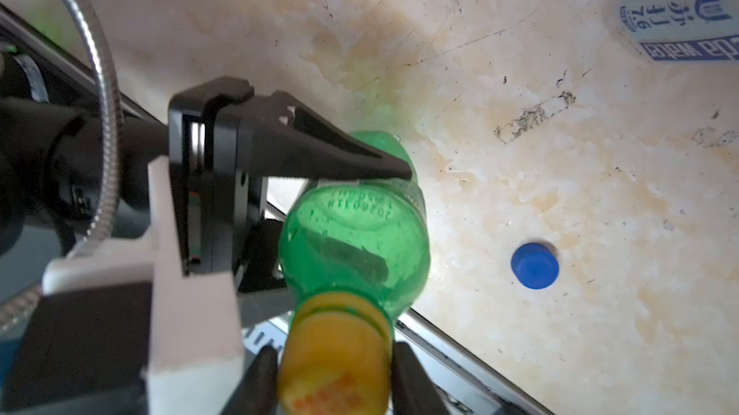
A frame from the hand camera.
To carry something from the blue cap located at (535, 265) over to the yellow cap located at (335, 403), which direction in the camera image does the arm travel, right or left?

Left

Someone says the yellow cap located at (335, 403) is nearer to the camera than the blue cap located at (535, 265). Are they right?

Yes

Which direction, left or right, would the blue cap located at (535, 265) need to go to end up on the other side of the yellow cap located at (335, 403) as seen by the camera?

Left

If the yellow cap located at (335, 403) and the blue cap located at (535, 265) were towed in a line straight toward the camera, would the blue cap located at (535, 265) be in front?

No

